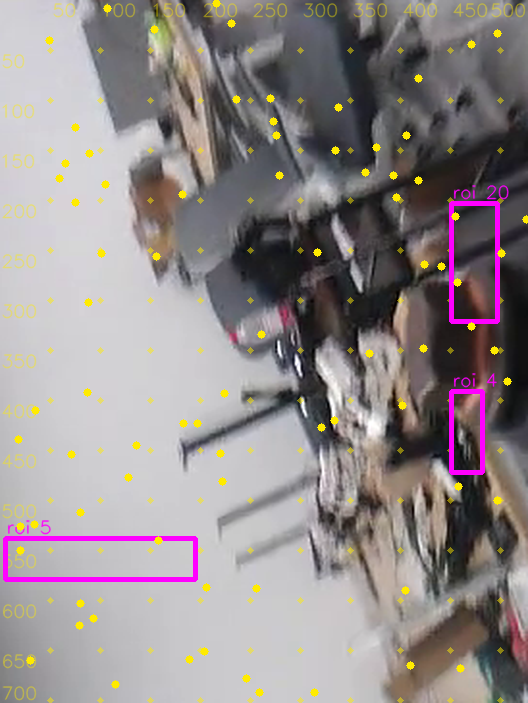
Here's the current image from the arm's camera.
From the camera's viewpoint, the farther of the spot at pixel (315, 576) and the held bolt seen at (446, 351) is the spot at pixel (315, 576).
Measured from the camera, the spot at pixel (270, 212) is eight feet away.
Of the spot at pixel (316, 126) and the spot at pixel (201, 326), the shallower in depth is the spot at pixel (316, 126).
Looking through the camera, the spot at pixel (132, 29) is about thirteen feet away.
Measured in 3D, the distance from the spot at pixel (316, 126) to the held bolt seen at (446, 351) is ten feet.
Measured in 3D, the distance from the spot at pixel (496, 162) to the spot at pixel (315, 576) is nine feet.
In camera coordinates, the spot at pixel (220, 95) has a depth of twelve feet.
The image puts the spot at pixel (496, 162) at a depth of nine feet.
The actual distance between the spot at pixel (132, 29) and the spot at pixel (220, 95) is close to two feet.
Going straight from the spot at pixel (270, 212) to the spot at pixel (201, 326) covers nine feet.
